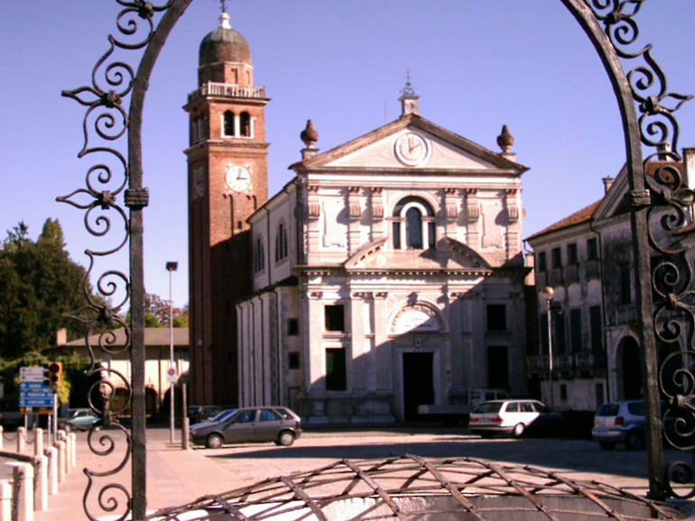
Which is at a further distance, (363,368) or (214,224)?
(214,224)

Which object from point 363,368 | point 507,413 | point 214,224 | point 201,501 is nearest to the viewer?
point 201,501

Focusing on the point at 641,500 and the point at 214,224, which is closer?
the point at 641,500

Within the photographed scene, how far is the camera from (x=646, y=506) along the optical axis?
8.70 meters

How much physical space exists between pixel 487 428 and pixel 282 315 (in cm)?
2062

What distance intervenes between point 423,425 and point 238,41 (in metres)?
31.9

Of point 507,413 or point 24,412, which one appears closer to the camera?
point 24,412

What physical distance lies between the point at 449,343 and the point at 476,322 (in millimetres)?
2106

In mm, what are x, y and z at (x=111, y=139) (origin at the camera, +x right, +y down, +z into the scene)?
(-1889, -972, 8867)

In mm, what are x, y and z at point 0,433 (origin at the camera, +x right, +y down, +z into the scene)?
(-11444, 5700, 36531)

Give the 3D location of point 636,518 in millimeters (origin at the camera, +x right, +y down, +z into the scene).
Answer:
(2065, 1846, 7906)

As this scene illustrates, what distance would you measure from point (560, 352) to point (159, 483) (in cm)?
3439

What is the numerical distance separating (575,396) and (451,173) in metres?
14.7

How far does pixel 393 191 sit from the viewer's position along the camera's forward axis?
59.8m

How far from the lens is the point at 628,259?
48000 mm

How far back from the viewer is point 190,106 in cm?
7394

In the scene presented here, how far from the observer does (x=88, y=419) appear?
206 ft

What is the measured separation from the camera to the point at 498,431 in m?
40.9

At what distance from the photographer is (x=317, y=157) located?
58469 mm

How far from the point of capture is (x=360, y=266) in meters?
58.6

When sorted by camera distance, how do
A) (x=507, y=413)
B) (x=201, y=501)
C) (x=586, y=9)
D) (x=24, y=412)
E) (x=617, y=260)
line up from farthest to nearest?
1. (x=617, y=260)
2. (x=507, y=413)
3. (x=24, y=412)
4. (x=586, y=9)
5. (x=201, y=501)

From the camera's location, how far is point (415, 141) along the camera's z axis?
5978cm

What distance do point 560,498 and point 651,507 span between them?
780 mm
